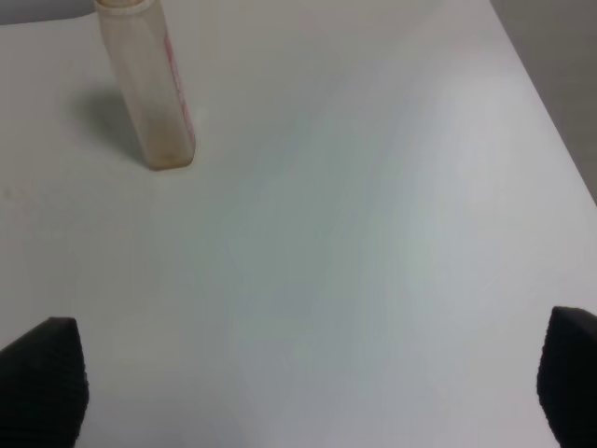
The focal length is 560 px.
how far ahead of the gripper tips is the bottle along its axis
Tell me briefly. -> About 11.3 in.
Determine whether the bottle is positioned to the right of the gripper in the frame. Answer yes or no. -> no
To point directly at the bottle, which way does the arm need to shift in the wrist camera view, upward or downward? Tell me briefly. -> Up in the wrist-cam view.
